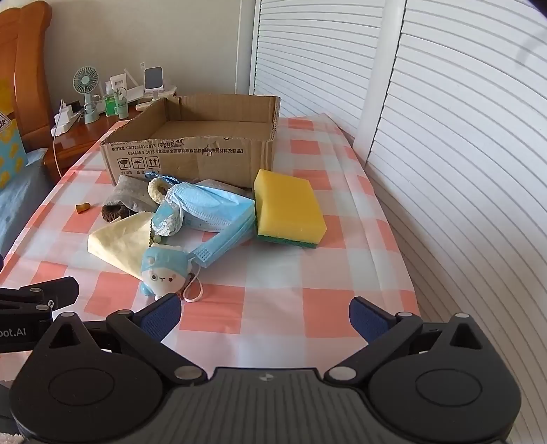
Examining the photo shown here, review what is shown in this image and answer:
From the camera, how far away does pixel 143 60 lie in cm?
80.4

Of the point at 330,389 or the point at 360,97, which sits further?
the point at 360,97

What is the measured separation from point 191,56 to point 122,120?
1.397ft

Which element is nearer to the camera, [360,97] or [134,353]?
[134,353]

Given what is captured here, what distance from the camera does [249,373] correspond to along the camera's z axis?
0.194 ft

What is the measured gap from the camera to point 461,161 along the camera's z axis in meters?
0.299

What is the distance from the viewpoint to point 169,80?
914 mm

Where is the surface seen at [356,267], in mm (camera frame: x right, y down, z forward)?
(91, 49, 272)

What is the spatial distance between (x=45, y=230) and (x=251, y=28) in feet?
3.425

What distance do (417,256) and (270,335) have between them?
33.9cm

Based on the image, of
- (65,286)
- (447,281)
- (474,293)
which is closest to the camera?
(65,286)

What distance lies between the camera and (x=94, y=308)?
0.673 ft

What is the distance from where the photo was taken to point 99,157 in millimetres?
415

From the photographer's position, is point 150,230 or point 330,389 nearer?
point 330,389

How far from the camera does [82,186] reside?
34.9cm

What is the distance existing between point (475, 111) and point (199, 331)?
1.374ft

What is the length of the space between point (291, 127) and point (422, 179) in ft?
0.948

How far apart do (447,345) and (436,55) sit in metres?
0.403

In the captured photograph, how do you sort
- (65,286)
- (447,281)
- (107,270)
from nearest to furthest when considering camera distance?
(65,286) < (107,270) < (447,281)

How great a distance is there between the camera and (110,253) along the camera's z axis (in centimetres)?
24.3

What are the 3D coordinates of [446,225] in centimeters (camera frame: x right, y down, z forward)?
(27.4, 0.2, 34.8)

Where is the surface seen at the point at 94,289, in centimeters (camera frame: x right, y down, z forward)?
(-18.8, 6.9, 22.1)

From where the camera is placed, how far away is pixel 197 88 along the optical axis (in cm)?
99.2
